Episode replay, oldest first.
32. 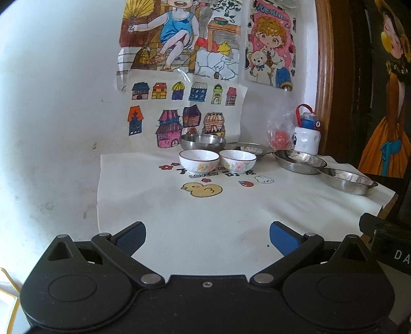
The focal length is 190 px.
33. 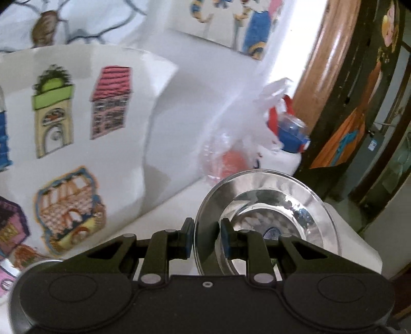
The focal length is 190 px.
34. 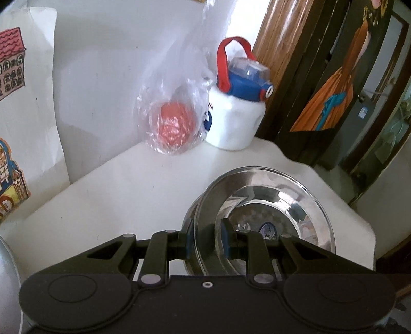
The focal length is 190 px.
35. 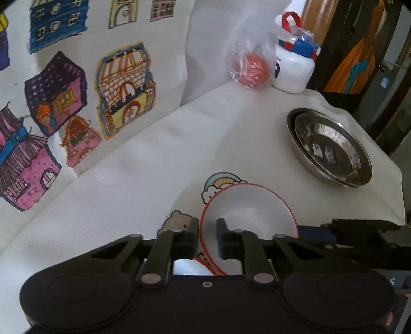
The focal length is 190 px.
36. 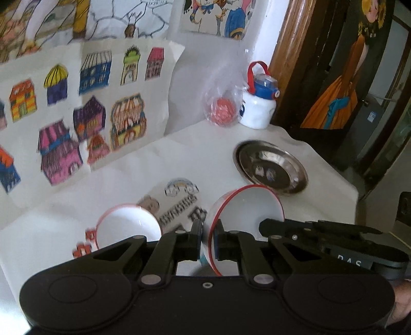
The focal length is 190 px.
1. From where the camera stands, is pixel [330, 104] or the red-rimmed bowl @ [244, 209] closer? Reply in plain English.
The red-rimmed bowl @ [244, 209] is nearer the lens.
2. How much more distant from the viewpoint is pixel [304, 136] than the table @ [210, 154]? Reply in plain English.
52.4cm farther.
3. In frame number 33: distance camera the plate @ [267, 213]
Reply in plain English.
The plate @ [267, 213] sits about 18.8cm away.
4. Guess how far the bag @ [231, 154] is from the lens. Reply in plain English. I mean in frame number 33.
Maybe 33.0cm.
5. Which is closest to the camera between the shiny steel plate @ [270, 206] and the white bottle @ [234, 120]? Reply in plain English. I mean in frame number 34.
That's the shiny steel plate.
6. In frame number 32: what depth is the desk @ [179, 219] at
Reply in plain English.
It's roughly 25.5cm from the lens.
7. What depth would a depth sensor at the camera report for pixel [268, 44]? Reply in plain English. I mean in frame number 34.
About 30.3cm from the camera.
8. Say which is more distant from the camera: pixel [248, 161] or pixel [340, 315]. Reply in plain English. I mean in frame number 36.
Pixel [248, 161] sits farther back.
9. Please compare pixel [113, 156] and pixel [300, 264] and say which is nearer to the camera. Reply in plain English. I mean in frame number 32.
Looks like pixel [300, 264].
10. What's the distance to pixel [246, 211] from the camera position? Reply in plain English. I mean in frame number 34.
18.4cm, roughly.
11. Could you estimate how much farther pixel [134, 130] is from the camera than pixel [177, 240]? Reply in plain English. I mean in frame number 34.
Something like 17.9cm.
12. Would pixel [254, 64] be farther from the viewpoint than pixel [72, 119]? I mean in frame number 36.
yes
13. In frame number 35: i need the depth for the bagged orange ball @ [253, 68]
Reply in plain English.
It's 31.7cm away.
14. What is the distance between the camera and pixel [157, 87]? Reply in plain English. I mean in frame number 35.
22.2cm or so.
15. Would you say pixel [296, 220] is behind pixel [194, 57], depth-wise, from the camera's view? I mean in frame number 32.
no
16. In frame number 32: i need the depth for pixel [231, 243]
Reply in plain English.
Pixel [231, 243] sits about 21.5cm away.
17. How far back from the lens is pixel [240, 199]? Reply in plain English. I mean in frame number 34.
It's about 18.6cm away.
